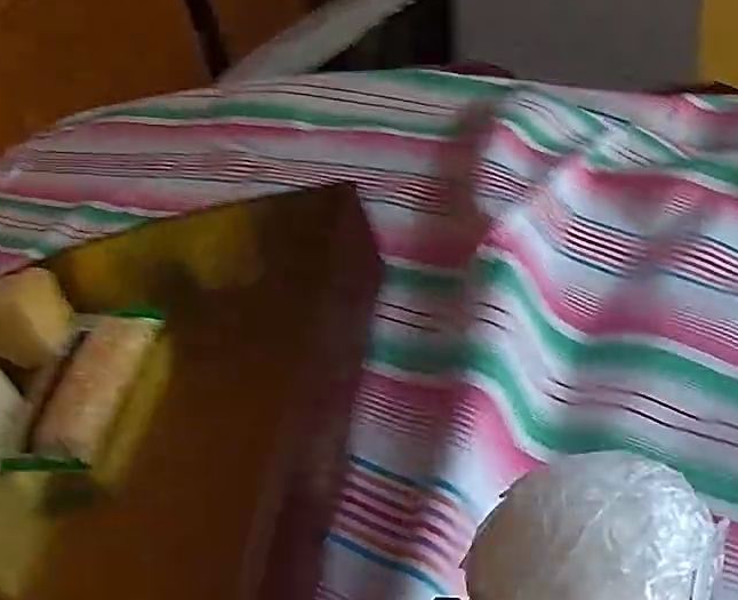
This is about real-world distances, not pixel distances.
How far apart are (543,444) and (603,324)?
0.228 feet

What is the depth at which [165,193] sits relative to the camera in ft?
1.759

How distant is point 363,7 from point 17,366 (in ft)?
2.148

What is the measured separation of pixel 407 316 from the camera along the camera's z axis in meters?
0.329

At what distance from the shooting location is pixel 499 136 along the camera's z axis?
0.396 meters

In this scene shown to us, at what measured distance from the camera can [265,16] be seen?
134.5 cm

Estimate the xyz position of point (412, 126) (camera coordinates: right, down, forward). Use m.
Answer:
(0.026, -0.121, 0.483)

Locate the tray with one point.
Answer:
(267,455)

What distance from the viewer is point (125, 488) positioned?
0.308 meters

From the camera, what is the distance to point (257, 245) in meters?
0.368

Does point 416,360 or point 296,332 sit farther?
point 296,332

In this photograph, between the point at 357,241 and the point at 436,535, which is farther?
the point at 357,241

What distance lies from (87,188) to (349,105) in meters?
0.269

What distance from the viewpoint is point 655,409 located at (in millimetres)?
246

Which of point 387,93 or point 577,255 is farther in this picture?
point 387,93

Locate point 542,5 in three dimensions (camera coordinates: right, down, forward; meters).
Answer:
(0.216, -0.424, 0.915)

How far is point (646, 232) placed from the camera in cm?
33.3

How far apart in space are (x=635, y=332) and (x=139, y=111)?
1.914 feet
